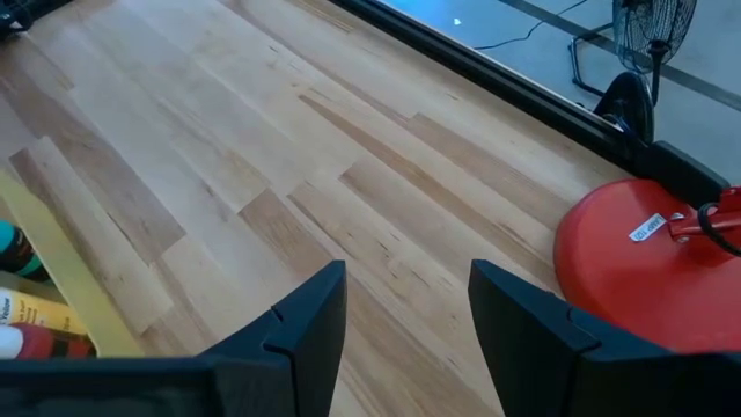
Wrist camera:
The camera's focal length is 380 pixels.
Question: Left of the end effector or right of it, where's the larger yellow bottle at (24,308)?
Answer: Left

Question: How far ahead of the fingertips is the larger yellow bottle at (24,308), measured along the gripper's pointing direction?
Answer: About 0.119 metres

